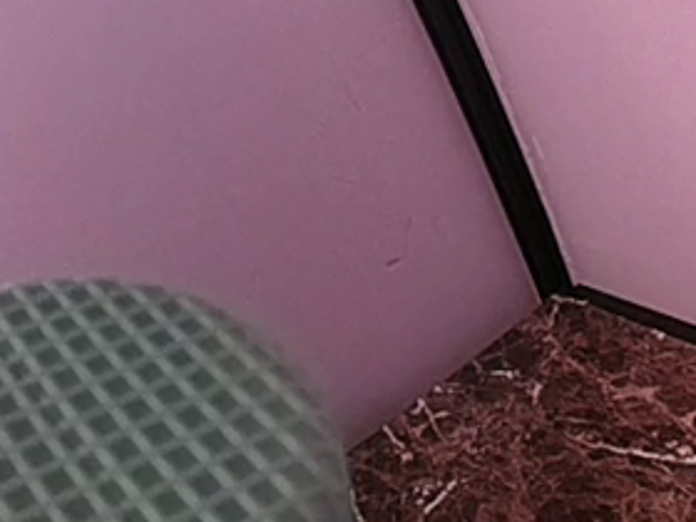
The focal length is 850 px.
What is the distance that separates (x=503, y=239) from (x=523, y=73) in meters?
0.200

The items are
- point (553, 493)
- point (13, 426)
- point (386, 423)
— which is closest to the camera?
point (13, 426)

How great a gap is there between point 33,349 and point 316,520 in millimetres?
29

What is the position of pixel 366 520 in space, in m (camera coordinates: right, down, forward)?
(0.017, 0.219, 0.698)

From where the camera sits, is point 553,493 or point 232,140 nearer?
point 553,493

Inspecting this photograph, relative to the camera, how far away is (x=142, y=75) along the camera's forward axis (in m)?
0.690

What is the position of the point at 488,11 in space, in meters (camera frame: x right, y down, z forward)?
(0.129, -0.227, 0.748)

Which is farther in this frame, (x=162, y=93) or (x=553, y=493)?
(x=162, y=93)

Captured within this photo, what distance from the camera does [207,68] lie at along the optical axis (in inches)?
28.13

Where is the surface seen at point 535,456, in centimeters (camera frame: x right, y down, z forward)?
(15.4, 15.9, 67.6)

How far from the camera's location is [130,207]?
27.86 inches

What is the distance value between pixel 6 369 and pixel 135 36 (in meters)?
0.660

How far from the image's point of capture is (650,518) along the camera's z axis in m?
0.564

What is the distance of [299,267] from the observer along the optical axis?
2.600 feet

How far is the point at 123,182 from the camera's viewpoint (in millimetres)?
701

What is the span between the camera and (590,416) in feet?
2.253

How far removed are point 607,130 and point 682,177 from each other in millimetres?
82

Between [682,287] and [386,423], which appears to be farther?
[386,423]

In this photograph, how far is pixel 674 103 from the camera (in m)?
0.608

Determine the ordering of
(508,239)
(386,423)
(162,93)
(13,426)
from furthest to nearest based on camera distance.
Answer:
(508,239) > (386,423) > (162,93) > (13,426)

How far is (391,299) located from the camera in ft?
2.770

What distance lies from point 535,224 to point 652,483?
35.0cm

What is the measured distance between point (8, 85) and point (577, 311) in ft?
1.849
